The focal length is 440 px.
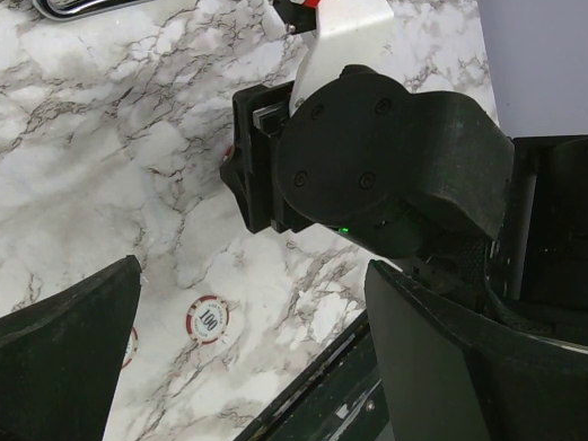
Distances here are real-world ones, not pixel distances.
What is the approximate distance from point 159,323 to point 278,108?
193 mm

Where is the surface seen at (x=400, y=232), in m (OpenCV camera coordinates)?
(0.040, 0.005, 0.168)

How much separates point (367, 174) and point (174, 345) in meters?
0.259

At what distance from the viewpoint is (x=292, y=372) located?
43.8 cm

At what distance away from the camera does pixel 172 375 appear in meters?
0.346

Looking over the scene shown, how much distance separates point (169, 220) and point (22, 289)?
0.366 ft

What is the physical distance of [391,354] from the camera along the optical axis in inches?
4.65

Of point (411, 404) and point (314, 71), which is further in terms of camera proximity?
point (314, 71)

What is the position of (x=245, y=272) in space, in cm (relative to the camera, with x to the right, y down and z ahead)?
(-4.3, 4.6, 39.1)

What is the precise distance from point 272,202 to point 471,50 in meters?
0.512

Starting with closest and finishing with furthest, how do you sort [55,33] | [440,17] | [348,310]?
[55,33], [348,310], [440,17]

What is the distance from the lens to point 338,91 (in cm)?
16.2

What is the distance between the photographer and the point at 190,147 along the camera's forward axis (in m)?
0.348

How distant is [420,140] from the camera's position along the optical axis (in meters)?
0.140

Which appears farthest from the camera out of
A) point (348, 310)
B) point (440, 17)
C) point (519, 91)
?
point (519, 91)

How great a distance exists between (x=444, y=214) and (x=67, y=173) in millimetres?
245

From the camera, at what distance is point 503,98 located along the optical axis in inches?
28.79

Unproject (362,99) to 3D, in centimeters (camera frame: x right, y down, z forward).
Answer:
(2.4, -4.2, 15.5)

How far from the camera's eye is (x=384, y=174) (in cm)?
14.3

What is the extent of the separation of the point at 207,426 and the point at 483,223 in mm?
309

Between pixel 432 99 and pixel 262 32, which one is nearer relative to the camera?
pixel 432 99

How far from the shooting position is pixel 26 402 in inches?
3.07

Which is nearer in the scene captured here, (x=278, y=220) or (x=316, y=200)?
(x=316, y=200)
